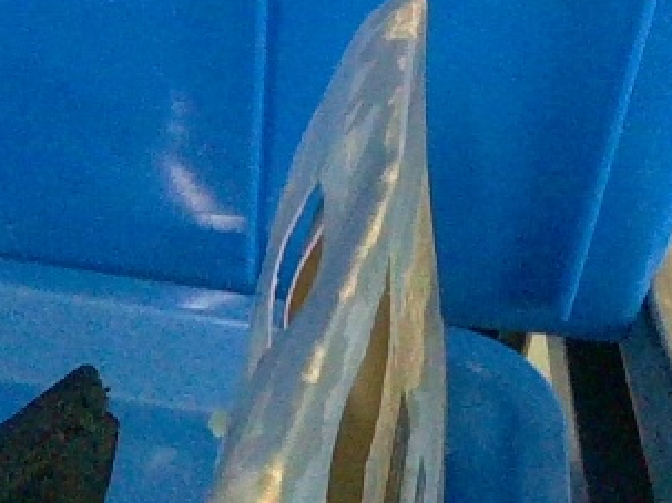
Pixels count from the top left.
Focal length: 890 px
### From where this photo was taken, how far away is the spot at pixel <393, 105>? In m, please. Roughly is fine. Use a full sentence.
The depth of the spot at pixel <393, 105> is 0.10 metres.

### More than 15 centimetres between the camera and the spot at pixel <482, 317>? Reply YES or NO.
YES.

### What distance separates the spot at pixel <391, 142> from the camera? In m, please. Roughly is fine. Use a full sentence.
In camera coordinates, the spot at pixel <391, 142> has a depth of 0.09 metres.

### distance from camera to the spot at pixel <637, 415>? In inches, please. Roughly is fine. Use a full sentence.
The distance between the lens and the spot at pixel <637, 415> is 11 inches.

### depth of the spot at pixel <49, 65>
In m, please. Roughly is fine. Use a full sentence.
Along the camera's viewing axis, the spot at pixel <49, 65> is 0.25 metres out.

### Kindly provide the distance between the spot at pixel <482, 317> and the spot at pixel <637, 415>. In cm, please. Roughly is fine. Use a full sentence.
The 3D distance between the spot at pixel <482, 317> and the spot at pixel <637, 415> comes to 6 centimetres.

